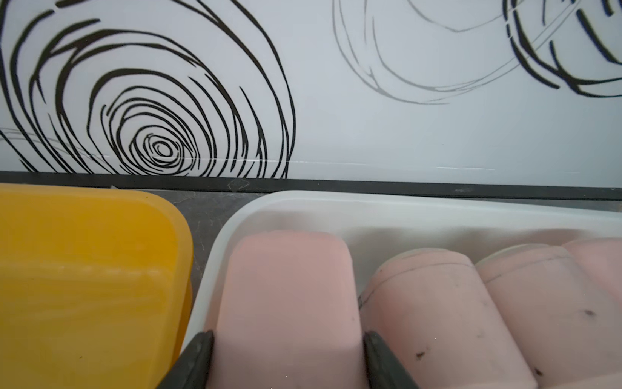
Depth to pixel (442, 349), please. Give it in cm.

~11.1 cm.

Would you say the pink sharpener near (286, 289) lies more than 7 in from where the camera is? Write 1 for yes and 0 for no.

0

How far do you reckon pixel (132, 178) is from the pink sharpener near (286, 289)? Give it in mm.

~285 mm.

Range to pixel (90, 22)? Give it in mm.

~196 mm.

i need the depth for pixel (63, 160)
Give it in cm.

~26.5 cm.

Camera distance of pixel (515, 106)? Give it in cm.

~28.9 cm.

